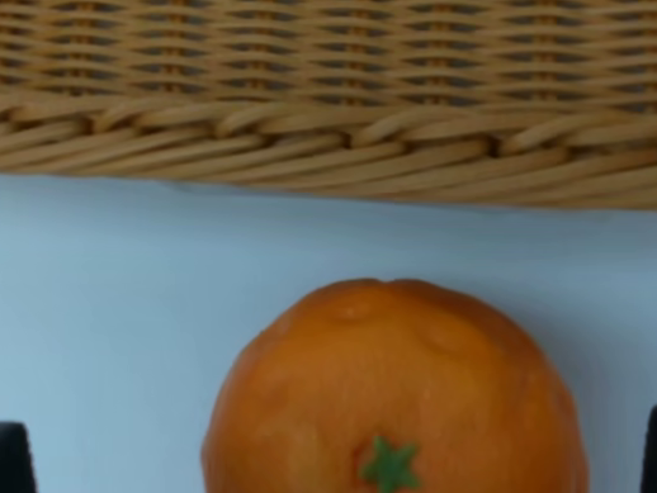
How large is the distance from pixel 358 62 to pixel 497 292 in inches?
2.78

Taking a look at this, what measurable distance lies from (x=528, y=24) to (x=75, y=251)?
13.6cm

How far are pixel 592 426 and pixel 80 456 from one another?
0.129 meters

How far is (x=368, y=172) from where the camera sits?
0.153 metres

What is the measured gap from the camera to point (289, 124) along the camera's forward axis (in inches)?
6.05

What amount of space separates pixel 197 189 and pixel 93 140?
6.0cm

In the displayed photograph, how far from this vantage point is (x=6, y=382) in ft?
0.668

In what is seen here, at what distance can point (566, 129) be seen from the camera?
153 millimetres

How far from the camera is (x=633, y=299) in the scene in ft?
0.638

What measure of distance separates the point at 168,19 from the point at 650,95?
5.06 inches

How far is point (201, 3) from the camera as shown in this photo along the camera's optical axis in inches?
8.45

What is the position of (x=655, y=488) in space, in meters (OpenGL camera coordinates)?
(0.049, -0.036, -0.116)

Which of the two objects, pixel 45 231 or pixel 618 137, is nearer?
pixel 618 137

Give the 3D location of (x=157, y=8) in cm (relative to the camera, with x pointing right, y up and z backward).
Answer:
(-4.7, 6.6, -21.4)

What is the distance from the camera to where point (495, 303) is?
0.648ft

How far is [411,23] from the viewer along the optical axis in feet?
0.677

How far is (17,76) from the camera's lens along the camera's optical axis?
211mm

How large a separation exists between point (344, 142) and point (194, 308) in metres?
0.073

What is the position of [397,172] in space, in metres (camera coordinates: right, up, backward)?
(0.014, 0.015, -0.153)

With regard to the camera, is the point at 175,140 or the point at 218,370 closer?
the point at 175,140
